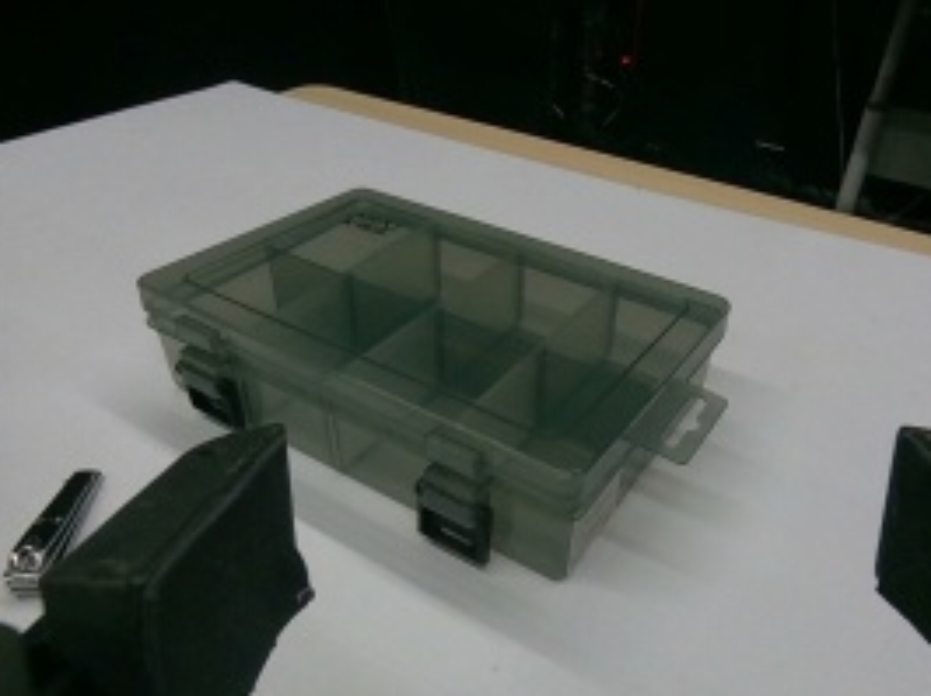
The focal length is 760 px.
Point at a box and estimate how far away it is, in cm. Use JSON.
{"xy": [474, 361], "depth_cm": 30.8}
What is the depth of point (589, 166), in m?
0.595
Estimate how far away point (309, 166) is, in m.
0.526
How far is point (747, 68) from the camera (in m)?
1.778
